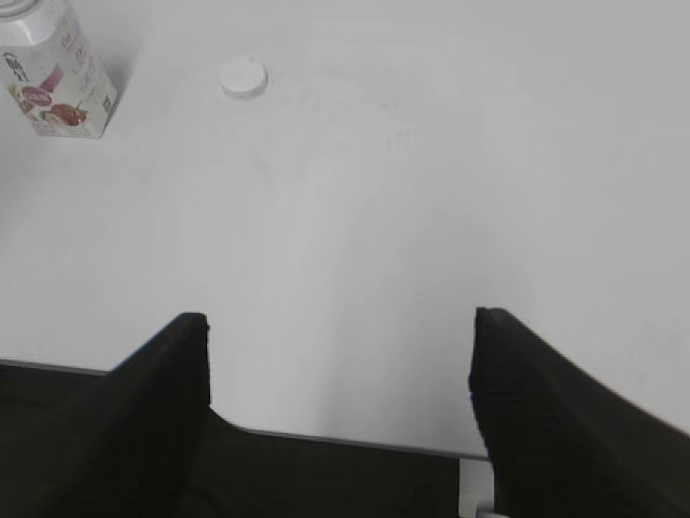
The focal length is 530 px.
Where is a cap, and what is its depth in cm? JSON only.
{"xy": [243, 75], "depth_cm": 45.6}
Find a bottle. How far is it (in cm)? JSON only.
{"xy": [58, 83], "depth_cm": 38.3}
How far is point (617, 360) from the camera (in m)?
0.337
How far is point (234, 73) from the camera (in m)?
0.457
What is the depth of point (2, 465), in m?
0.066
